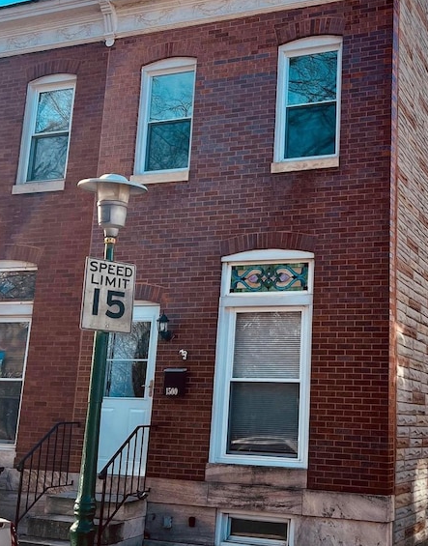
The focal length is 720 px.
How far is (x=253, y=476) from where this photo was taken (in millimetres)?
8808

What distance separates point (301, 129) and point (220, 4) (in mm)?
2400

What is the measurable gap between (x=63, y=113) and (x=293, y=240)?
4.75 meters

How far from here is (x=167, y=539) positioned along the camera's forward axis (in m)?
9.03

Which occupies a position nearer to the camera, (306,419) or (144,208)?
(306,419)

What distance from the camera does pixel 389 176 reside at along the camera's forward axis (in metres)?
9.06

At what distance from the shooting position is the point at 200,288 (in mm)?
9770

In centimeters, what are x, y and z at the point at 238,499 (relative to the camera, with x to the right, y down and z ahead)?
(30, 280, 880)

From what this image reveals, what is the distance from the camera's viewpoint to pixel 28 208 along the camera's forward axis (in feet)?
37.1

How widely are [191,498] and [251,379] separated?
169cm

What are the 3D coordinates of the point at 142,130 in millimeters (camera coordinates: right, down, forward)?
(-1083, -2152, 10964)

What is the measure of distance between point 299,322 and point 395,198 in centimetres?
200

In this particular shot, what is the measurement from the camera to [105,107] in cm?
1120

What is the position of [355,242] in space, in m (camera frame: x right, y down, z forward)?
(1.78, -0.39, 9.03)

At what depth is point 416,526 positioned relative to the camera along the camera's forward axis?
9064mm

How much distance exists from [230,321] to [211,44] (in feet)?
13.7

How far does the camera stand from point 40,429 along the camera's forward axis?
10293 mm

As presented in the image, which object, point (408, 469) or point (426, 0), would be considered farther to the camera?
point (426, 0)

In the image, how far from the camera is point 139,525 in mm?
8991

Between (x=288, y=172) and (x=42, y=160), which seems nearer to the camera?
(x=288, y=172)

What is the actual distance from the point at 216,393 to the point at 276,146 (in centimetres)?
347
